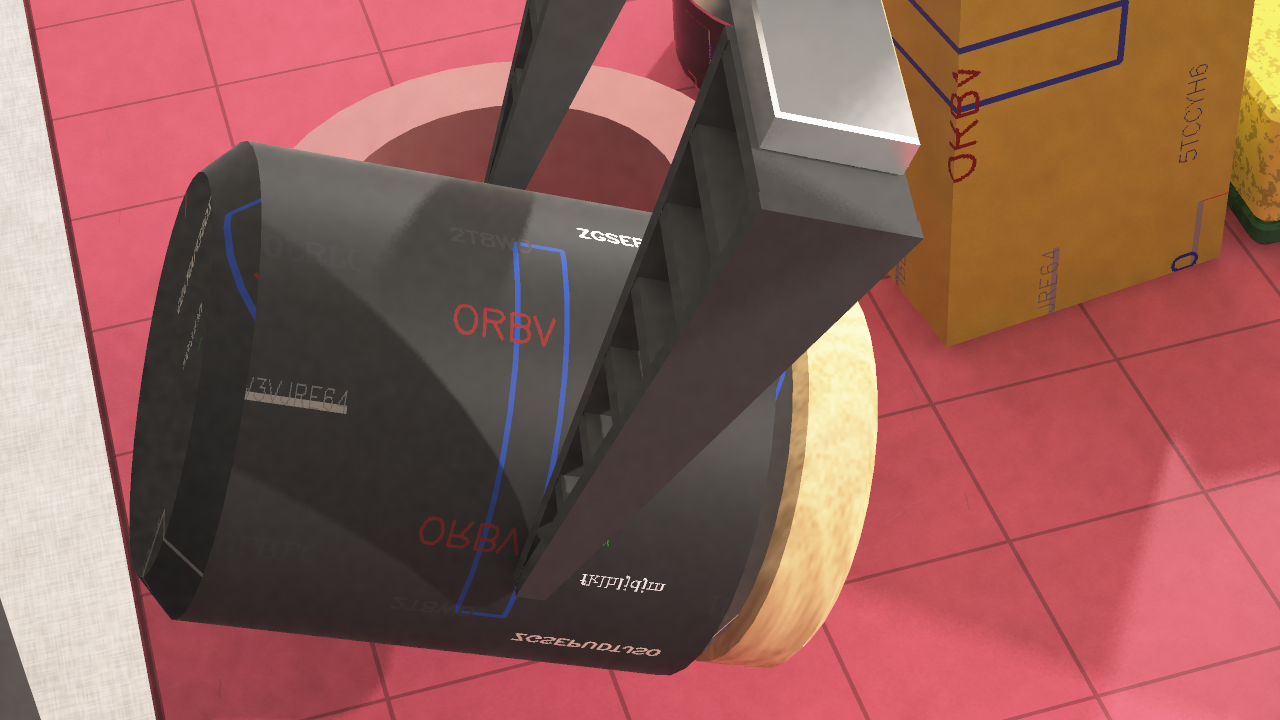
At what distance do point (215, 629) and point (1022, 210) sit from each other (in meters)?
0.196

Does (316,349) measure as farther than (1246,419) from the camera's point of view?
No

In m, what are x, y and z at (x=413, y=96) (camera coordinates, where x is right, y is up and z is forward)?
(-0.052, 0.060, 0.561)

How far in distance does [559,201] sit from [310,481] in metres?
0.068

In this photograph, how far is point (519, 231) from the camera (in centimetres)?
38.5

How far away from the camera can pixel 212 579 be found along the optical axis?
0.370 m

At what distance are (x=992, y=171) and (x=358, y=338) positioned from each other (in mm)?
207

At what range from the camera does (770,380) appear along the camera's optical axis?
0.315 m

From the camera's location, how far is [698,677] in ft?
1.611

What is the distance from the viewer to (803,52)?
29.0 centimetres

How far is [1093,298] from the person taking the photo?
0.568m

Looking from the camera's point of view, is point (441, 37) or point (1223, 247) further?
point (441, 37)

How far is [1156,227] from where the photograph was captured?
0.562 m

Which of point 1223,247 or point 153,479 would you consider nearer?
point 153,479

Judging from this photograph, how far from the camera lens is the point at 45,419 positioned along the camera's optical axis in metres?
1.664

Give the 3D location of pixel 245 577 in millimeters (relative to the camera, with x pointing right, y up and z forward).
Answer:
(-59, -33, 371)

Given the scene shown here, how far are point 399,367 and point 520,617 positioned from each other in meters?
0.048
